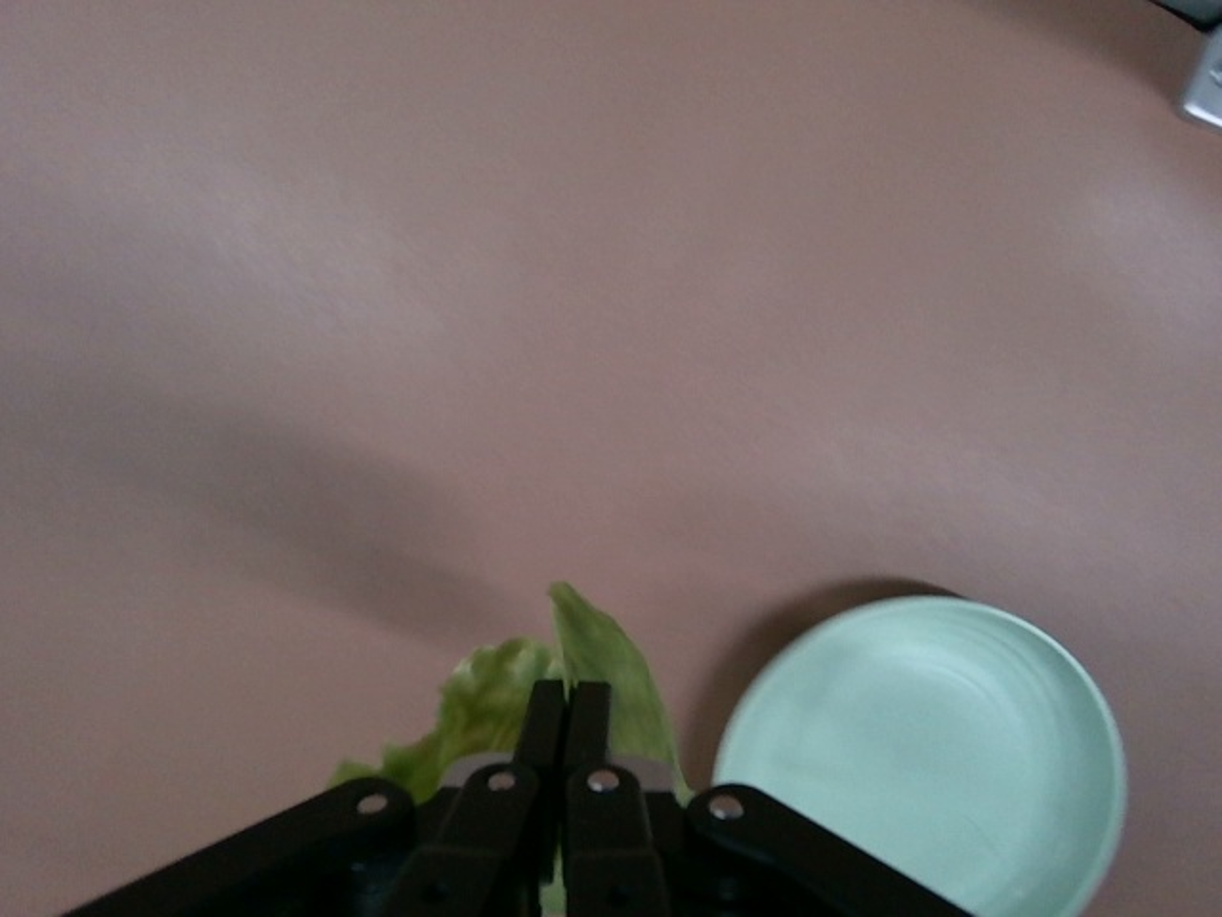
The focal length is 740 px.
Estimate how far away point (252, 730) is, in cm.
36.8
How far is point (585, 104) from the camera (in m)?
0.34
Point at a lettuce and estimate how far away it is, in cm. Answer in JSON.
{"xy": [501, 700], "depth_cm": 16.1}
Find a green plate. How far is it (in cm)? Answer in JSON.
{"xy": [927, 747], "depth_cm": 37.4}
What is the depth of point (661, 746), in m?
0.17
